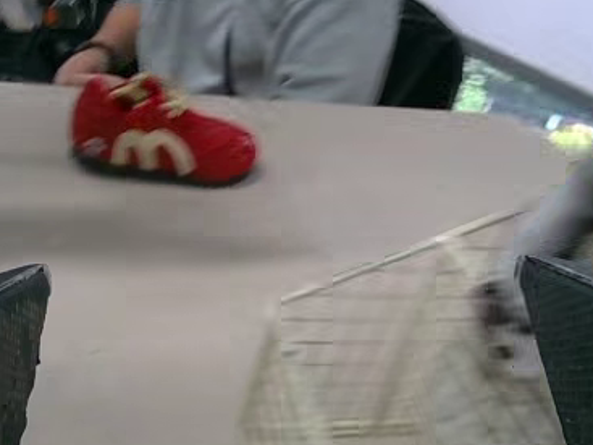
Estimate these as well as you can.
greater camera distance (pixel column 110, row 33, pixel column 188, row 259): pixel column 110, row 33
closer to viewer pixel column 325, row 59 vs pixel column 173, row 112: pixel column 173, row 112
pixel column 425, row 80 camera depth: 883 mm
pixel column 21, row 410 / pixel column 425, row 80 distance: 854 mm
